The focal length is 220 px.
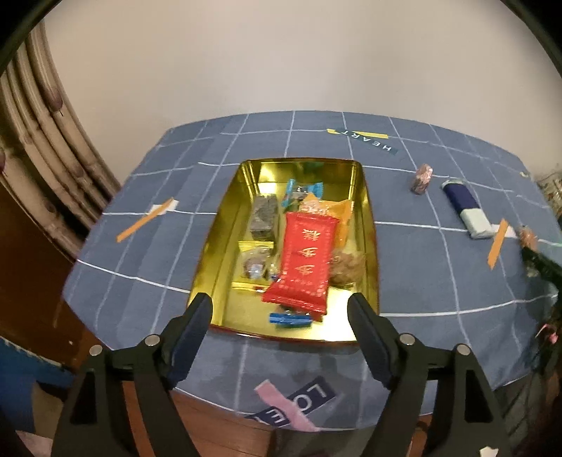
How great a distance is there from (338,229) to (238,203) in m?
0.146

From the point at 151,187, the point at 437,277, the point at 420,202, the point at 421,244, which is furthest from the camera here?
the point at 151,187

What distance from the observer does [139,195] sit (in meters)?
0.384

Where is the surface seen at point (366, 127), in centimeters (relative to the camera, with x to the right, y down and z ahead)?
(19.8, -25.7, 42.2)

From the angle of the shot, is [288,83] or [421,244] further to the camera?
[288,83]

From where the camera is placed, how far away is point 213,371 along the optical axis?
0.630 feet

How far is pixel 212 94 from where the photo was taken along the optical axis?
1.562 ft

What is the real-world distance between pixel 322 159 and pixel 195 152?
310mm

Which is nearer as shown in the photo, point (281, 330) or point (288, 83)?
point (281, 330)

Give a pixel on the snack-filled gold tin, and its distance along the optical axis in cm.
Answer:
(365,197), 24.2 cm

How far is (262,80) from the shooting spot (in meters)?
0.435

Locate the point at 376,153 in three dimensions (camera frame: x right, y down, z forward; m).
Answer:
(0.182, -0.162, 0.360)

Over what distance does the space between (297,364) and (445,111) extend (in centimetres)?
65.8

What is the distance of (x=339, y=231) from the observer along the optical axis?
0.815ft

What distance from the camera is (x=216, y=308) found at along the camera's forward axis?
0.229 metres

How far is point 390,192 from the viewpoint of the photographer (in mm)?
300

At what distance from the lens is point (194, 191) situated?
1.156 feet

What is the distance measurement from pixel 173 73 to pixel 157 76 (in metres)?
0.058
